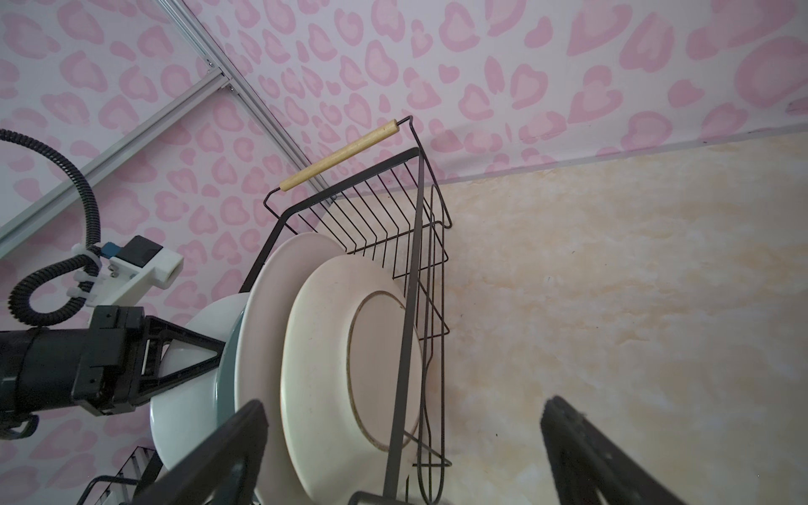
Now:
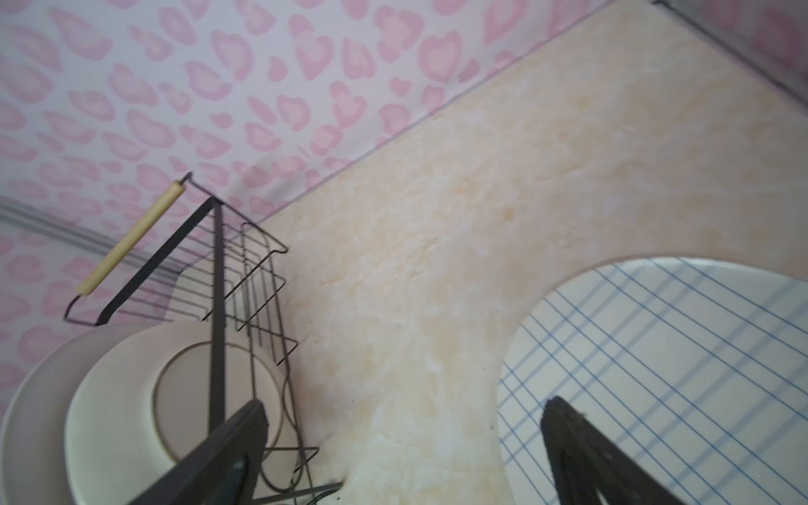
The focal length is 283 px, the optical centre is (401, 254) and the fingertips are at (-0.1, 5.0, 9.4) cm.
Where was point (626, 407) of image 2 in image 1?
out of view
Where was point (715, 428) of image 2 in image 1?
out of view
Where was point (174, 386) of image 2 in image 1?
[364, 326]
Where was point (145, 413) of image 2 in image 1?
[342, 344]
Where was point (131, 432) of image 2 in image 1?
[330, 358]
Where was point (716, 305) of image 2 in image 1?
out of view
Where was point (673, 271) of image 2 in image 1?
out of view
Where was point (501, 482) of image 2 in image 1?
out of view
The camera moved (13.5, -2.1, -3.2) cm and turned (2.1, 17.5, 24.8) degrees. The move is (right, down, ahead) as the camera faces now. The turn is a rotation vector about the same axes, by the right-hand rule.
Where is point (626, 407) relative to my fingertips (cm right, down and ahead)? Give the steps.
In image 1: out of view, so can't triangulate
Estimated depth ≈ 21.6 cm
Right of the camera ≈ 17.2 cm
Down from the camera ≈ 11.0 cm
Offset = (right, down, depth) - fingertips = (17.2, 11.0, 21.6) - (-0.1, 5.0, 9.4) = (17.3, 6.0, 12.2) cm
Would the fingertips close on that exact spot? no
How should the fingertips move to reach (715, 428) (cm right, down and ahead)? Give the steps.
In image 1: out of view, so can't triangulate
Estimated depth ≈ 18.9 cm
Right of the camera ≈ 21.0 cm
Down from the camera ≈ 10.9 cm
Offset = (right, down, depth) - fingertips = (21.0, 10.9, 18.9) - (-0.1, 5.0, 9.4) = (21.1, 5.9, 9.5) cm
Would the fingertips close on that exact spot? no
